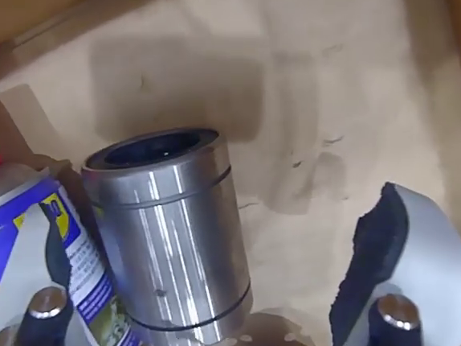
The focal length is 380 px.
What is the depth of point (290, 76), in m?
0.14
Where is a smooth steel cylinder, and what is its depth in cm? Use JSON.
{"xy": [162, 193], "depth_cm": 11.4}
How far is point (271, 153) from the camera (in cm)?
15.8
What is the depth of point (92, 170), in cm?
12.0
